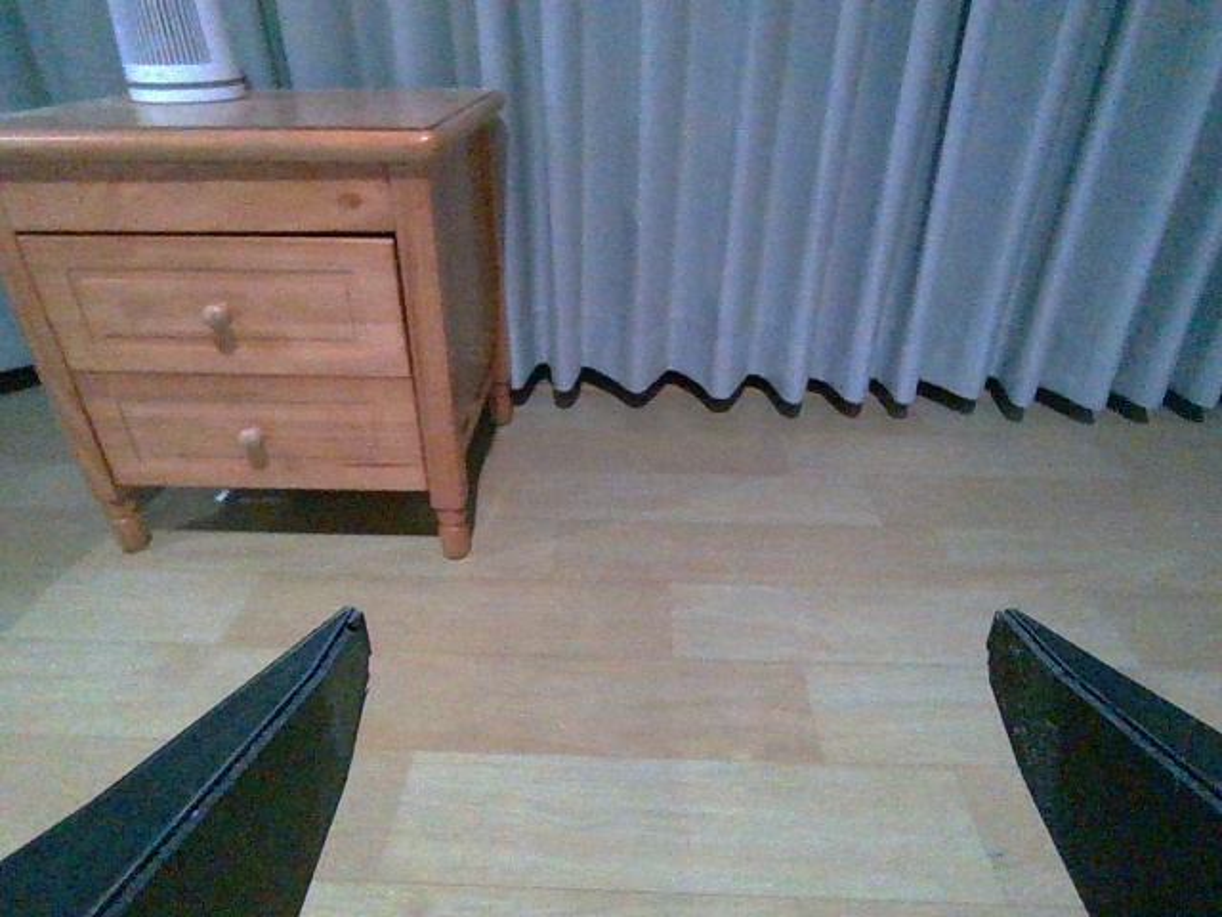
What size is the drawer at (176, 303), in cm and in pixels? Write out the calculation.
Actual span ≈ 37.1 cm
Edges: (43, 301), (402, 308)
Span in pixels = √((402 - 43)² + (308 - 301)²) = 359 px
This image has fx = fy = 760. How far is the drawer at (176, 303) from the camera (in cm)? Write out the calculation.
Distance = focal length × actual span / span in pixels = 760 × 37.1 / 359 = 78.5 cm
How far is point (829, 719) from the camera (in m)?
0.767
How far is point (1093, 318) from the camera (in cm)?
117.2
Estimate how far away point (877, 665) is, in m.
0.830
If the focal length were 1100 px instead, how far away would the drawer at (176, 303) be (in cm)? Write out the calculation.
Distance = focal length × actual span / span in pixels = 1100 × 37.1 / 359 = 113.7 cm
